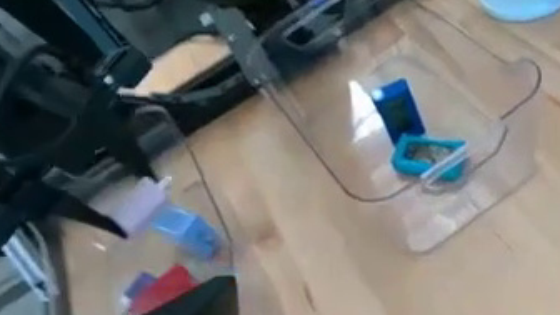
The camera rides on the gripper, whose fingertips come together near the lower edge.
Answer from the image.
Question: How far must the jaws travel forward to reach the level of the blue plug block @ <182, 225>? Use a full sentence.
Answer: Moving straight along its axis, the tool tip reaches the level of the blue plug block @ <182, 225> after 14.7 inches.

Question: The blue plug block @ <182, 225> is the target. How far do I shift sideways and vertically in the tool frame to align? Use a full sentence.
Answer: Move the gripper 7.0 inches to the left and 5.5 inches down.

